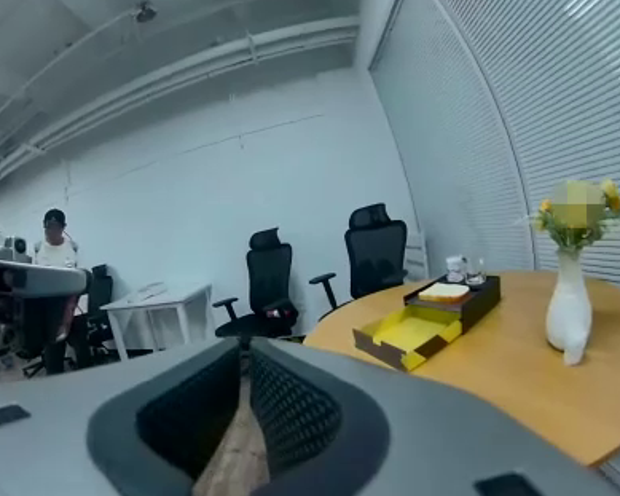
[INFO] more remote of point column 39, row 273 and the box near column 419, row 332: The box near column 419, row 332.
[INFO] distance from the box near column 419, row 332 to point column 120, row 179: 3.01 m.
[INFO] point column 209, row 145 z-depth: 2.15 m.
